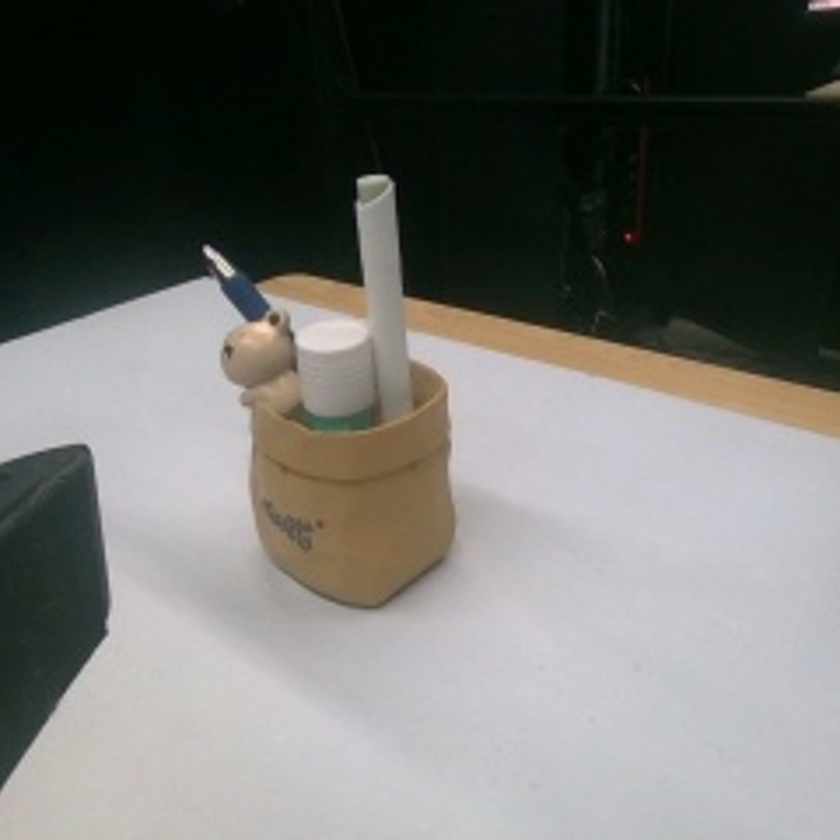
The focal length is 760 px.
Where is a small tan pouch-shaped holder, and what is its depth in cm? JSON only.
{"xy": [351, 498], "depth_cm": 26.8}
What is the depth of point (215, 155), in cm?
133.7
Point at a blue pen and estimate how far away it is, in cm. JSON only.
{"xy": [236, 281], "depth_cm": 29.7}
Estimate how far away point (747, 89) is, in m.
1.755
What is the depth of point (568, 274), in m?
1.853
